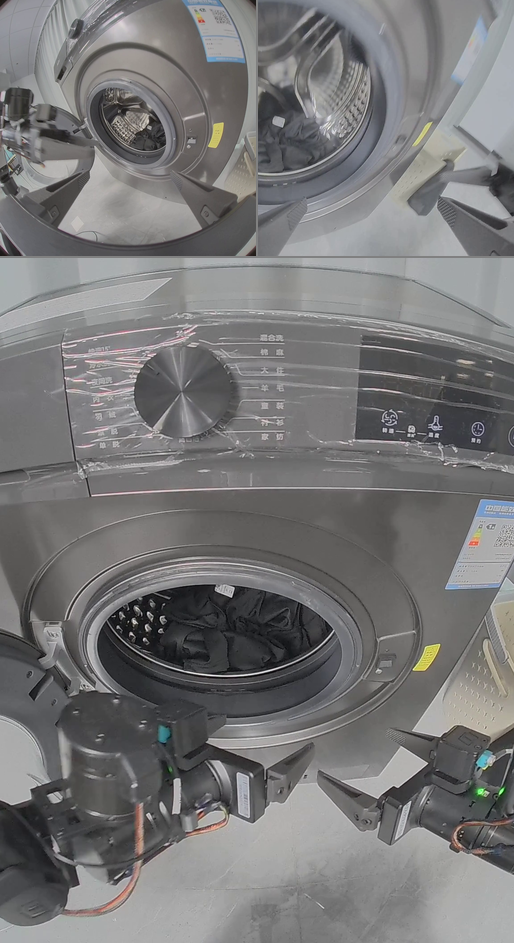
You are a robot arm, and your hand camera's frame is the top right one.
The real-world distance between the drum at (327, 84) and the spot at pixel (497, 133) is approximately 95.6 inches.
The real-world distance between the spot at pixel (428, 181) and the spot at pixel (312, 240) is approximately 19.5 inches.
The real-world distance between the spot at pixel (298, 123) and the spot at pixel (278, 114) is approximately 2.5 inches.
The real-world distance between the spot at pixel (464, 109) and the spot at pixel (290, 116) is approximately 88.5 inches.
Along the camera's viewing axis, the drum at (327, 84) is 16.0 inches out.
From the lens, the spot at pixel (290, 116) is about 12.3 inches away.
The camera depth at the spot at pixel (428, 181) is 20.8 inches.
The distance from the camera to the spot at pixel (464, 109) comes out to 79.2 inches.
